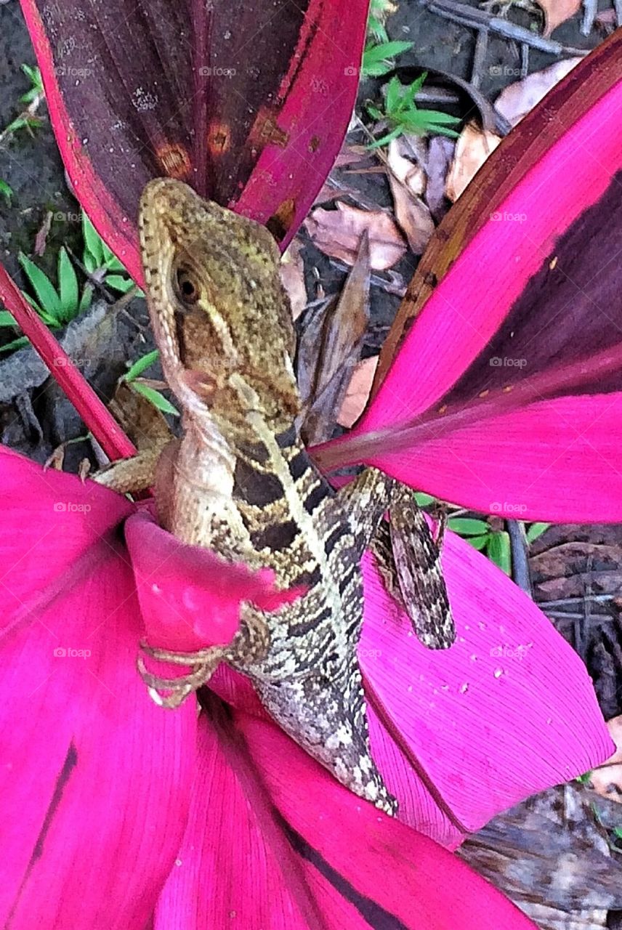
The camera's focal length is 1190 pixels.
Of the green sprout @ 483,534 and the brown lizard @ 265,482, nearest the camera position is the brown lizard.
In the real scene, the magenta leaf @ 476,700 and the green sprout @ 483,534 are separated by 3.7 in, point to point.
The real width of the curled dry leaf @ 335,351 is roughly 0.6 in.
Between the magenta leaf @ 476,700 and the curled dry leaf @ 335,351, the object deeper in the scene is the curled dry leaf.
